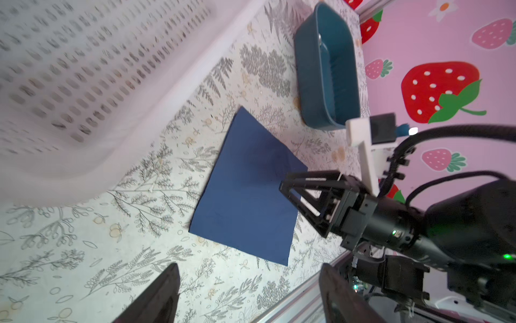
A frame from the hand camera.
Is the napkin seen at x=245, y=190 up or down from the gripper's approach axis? down
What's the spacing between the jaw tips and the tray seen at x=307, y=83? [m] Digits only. 0.387
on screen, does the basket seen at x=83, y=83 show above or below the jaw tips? above
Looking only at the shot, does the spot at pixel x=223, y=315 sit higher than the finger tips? no
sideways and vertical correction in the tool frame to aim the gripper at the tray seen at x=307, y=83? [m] right 0.127 and up 0.068
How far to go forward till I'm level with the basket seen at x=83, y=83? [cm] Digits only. 14.3
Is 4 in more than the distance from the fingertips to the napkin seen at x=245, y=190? no
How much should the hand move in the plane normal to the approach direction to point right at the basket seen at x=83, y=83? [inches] left 6.6 and up 3.1
